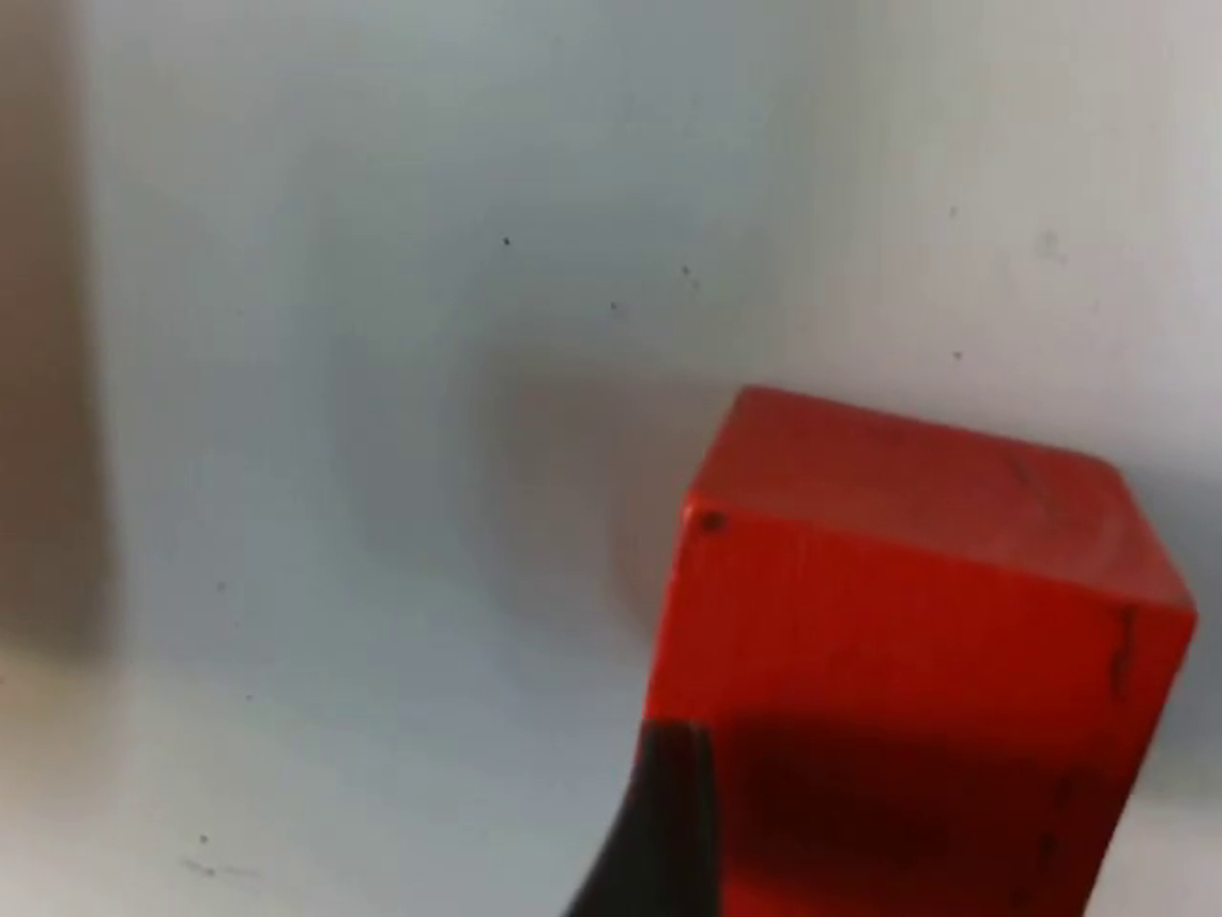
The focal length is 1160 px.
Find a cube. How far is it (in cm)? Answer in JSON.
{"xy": [917, 633], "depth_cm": 11.3}
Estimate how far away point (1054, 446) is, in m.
0.15
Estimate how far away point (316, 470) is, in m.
0.18
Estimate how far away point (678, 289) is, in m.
0.15
